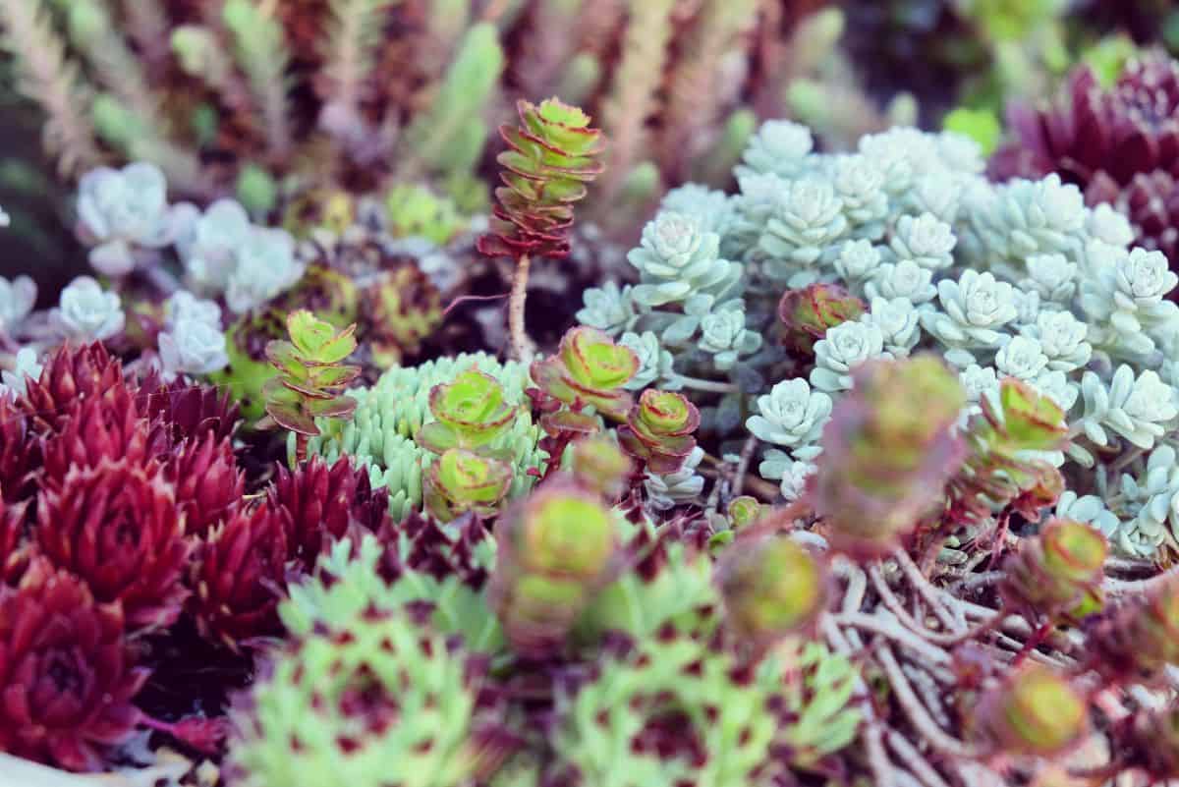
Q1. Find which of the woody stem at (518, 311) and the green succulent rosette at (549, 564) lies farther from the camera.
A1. the woody stem

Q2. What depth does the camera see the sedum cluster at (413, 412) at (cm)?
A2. Somewhere near 38.8 cm.

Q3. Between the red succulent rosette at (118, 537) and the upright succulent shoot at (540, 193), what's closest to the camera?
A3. It looks like the red succulent rosette is nearer.

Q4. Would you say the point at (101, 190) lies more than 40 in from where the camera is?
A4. No.

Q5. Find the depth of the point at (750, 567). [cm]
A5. It's about 28.2 cm away.

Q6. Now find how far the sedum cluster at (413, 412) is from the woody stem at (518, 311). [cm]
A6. Best guess: 4.1 cm.

